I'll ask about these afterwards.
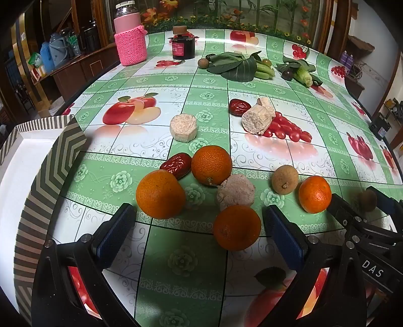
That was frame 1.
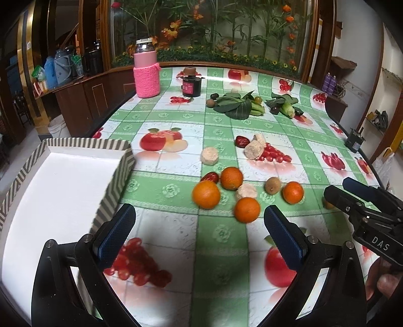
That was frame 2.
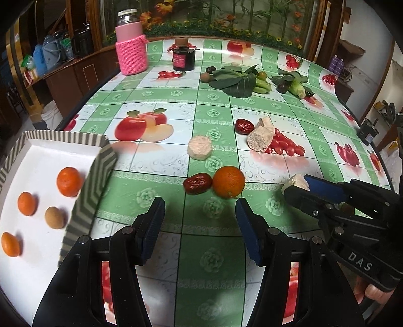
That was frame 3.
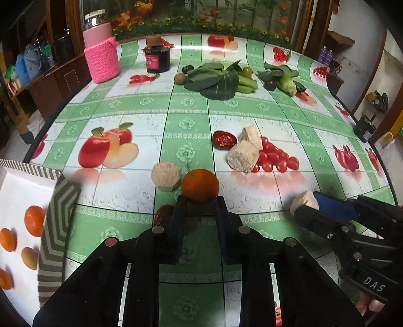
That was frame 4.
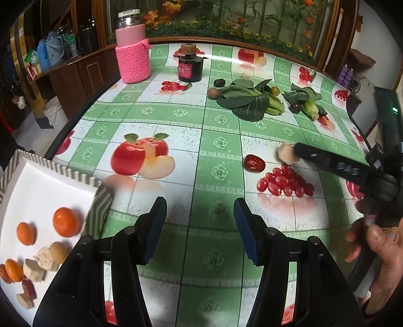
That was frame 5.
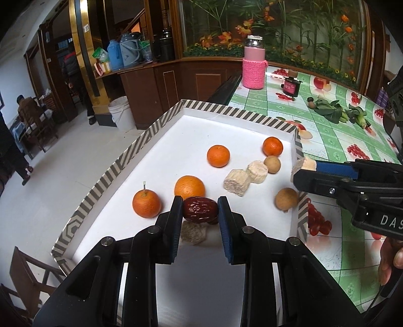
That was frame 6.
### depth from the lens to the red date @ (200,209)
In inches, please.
4

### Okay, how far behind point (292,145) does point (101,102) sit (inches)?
55

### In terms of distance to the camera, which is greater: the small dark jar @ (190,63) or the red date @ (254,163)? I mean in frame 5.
small dark jar

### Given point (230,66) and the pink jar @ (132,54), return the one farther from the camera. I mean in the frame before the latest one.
point (230,66)

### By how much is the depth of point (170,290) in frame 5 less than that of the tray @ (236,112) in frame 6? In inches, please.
6

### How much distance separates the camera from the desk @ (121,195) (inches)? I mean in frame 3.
6

